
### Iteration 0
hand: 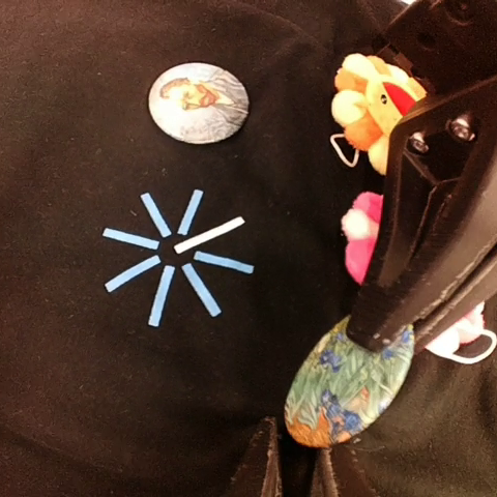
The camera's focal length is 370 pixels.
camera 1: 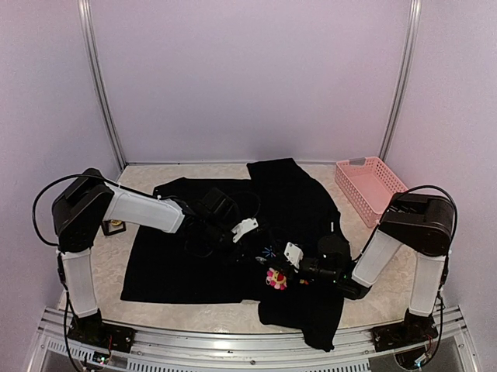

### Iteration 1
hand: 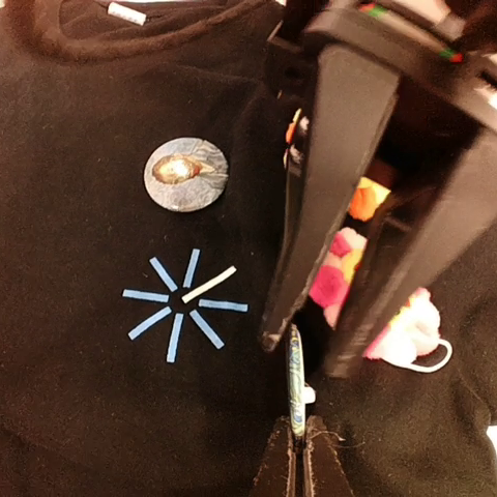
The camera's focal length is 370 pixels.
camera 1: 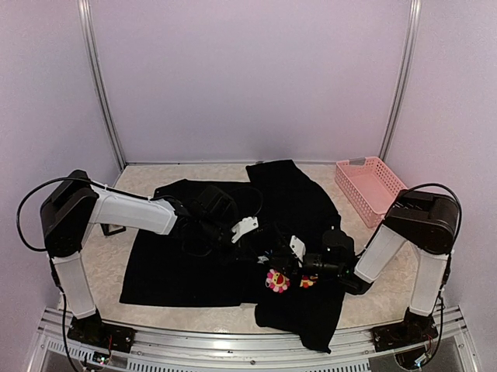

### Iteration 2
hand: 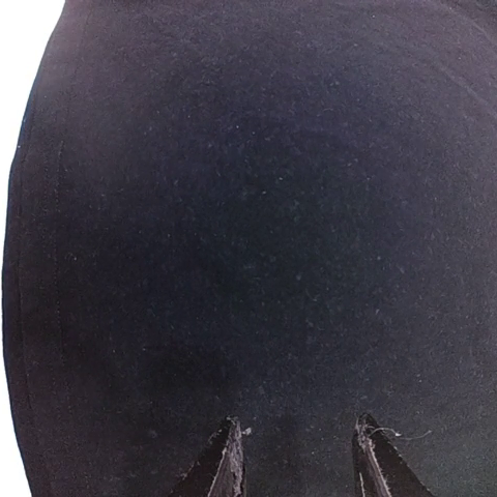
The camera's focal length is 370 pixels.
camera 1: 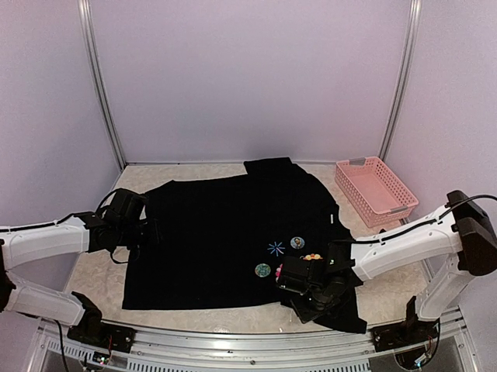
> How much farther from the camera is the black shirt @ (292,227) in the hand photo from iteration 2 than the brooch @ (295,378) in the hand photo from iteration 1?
9.3 cm
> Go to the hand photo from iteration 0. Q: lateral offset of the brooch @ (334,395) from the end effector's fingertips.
1.0 cm right
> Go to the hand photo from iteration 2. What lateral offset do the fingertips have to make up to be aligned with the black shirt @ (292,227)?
0.1 cm left
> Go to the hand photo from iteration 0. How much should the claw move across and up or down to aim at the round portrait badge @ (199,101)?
4.1 cm left, then 8.0 cm up
